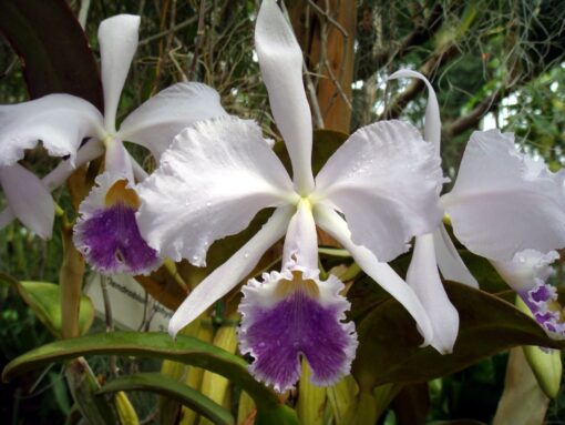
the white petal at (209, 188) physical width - 0.06 m
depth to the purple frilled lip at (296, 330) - 0.42 m
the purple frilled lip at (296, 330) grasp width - 0.05 m
